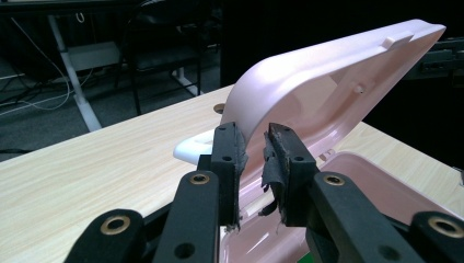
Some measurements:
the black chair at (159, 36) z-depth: 137.9 cm
